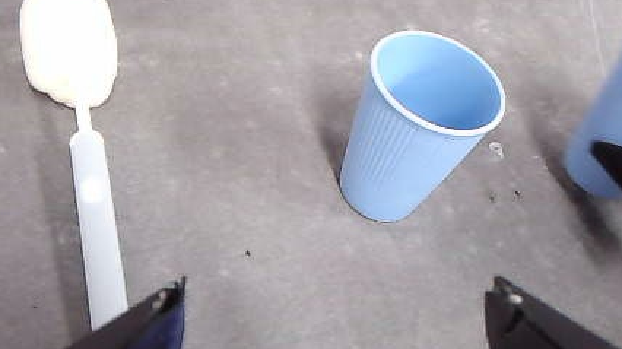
If a line-scan sensor read this frame column by column starting from the right edge, which would it capture first, the brush handle at (86, 145) or the cup at (431, 101)?
Answer: the cup
A tight bounding box around the cup at (431, 101) must grow to also include the brush handle at (86, 145). Which side edge has to be pushed outward, the left or right one?
Answer: left
